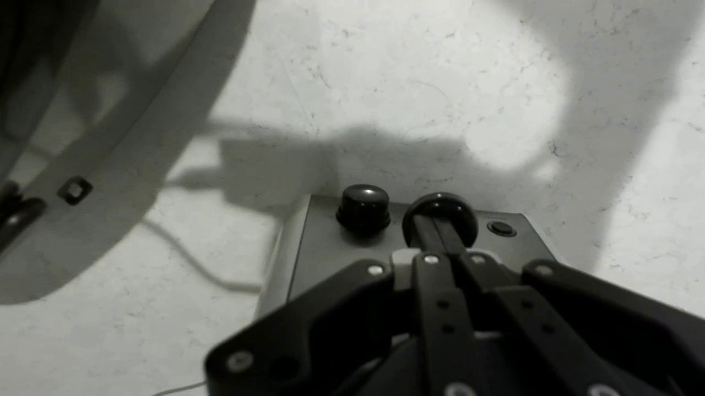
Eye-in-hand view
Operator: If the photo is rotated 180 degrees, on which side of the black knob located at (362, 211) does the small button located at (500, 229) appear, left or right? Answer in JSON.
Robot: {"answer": "left"}
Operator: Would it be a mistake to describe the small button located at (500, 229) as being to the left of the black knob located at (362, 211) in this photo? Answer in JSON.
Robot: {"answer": "yes"}
